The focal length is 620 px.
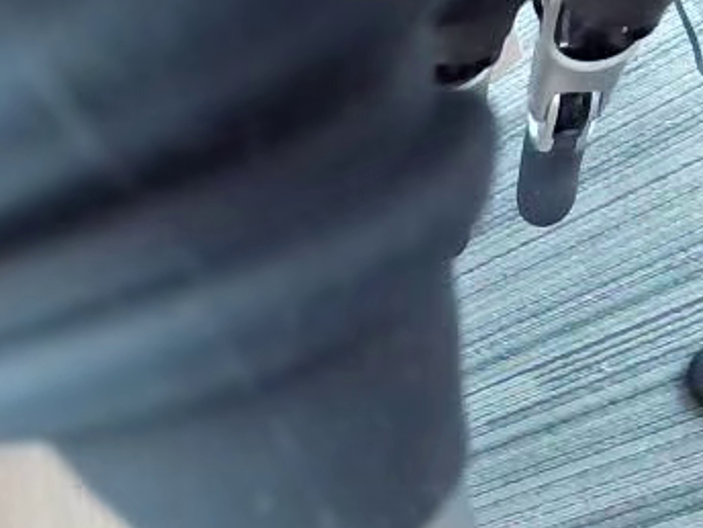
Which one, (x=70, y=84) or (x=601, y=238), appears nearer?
(x=70, y=84)

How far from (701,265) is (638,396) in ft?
0.414

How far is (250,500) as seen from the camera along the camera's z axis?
0.047m

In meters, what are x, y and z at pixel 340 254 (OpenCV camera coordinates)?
(-0.001, -0.001, 0.048)

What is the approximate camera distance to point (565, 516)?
53.2cm

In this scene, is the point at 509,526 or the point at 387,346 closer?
the point at 387,346

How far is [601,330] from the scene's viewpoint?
1.862 ft

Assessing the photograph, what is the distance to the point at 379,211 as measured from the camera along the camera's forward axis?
49 millimetres

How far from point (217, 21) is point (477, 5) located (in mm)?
37

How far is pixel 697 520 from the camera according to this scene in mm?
498

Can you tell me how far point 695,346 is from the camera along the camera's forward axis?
21.17 inches

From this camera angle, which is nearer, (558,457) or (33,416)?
(33,416)

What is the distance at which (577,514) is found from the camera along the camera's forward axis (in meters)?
0.529

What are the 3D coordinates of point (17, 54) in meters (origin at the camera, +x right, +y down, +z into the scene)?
(-0.019, -0.012, 0.036)

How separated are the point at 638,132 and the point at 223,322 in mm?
639

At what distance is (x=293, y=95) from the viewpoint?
0.044 metres

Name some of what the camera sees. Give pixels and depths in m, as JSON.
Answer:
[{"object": "grey carpet", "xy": [671, 199], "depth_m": 0.580}]
